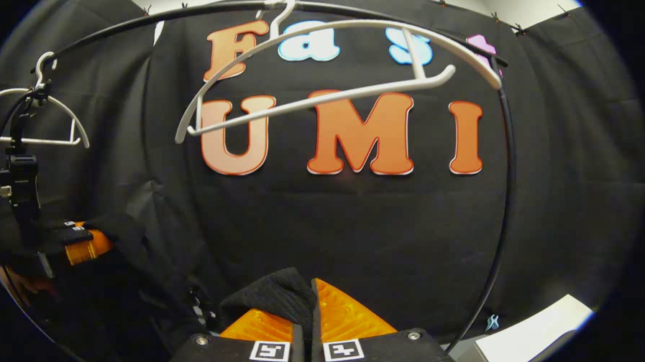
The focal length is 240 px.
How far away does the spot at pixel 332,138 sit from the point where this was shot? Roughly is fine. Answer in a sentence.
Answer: Its depth is about 86 centimetres.
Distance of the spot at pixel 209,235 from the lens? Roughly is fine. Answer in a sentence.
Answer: The depth is 89 centimetres.
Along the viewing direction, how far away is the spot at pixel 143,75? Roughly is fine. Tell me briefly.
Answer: 67 centimetres or so.
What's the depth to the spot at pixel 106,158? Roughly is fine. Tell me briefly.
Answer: Estimated at 64 centimetres.
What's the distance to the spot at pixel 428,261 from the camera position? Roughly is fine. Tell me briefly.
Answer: Maybe 83 centimetres.
